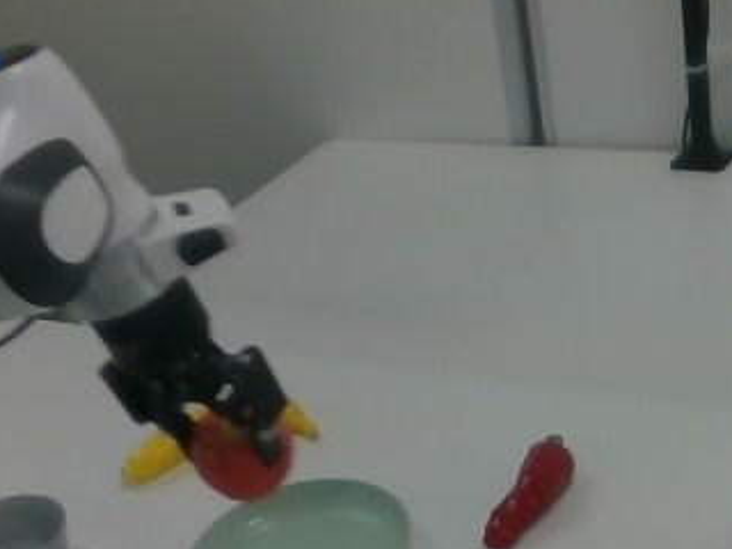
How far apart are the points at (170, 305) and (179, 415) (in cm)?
14.0
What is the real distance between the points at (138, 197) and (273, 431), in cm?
20.7
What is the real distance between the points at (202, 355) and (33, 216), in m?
0.205
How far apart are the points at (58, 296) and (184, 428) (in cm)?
25.7
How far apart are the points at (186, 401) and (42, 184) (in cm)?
25.1
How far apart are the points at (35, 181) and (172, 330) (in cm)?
17.5
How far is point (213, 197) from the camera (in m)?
0.979
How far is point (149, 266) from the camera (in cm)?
94.1
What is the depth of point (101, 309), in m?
0.947
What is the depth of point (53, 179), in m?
0.834
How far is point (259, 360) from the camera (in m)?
1.007
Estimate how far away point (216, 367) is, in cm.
100.6
